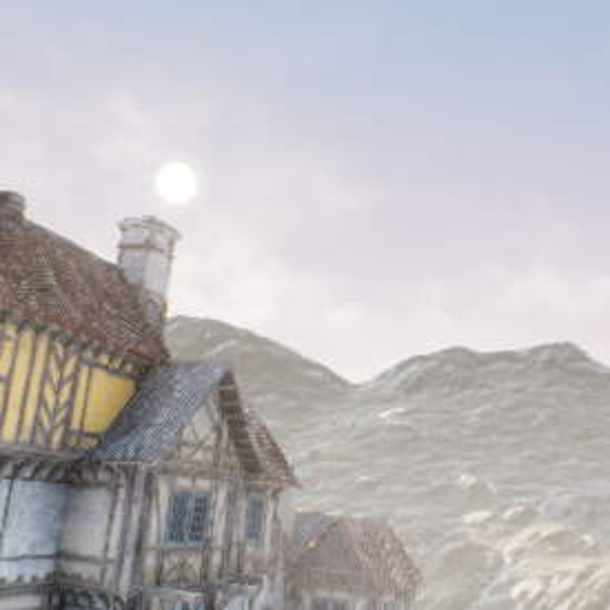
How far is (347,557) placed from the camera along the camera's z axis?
30.8 metres

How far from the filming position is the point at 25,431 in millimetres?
16327

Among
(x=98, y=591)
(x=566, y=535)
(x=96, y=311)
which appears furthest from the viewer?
(x=566, y=535)

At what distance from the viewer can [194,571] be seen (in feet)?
61.4

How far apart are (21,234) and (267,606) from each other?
66.1 ft

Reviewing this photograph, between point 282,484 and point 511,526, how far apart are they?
60.6 meters

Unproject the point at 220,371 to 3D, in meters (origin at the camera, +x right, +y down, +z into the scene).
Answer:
(-2.21, 1.89, 19.30)

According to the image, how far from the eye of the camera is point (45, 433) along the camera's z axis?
16.8 metres

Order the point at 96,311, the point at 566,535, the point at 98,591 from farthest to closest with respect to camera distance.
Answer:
the point at 566,535 → the point at 96,311 → the point at 98,591

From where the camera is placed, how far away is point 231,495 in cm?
2037

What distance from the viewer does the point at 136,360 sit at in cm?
1935

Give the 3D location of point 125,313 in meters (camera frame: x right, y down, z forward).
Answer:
(-5.05, 0.36, 20.70)

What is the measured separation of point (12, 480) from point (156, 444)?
10.7ft

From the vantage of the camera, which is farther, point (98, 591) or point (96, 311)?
point (96, 311)

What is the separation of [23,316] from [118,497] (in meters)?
4.91

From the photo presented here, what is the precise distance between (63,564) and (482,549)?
61.0 meters

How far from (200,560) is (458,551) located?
185ft

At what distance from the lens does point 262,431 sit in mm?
26503

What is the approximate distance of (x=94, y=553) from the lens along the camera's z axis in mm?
17305

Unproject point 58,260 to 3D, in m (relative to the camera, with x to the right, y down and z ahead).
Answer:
(-6.45, -1.07, 19.43)

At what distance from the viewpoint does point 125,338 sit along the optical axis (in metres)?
19.5
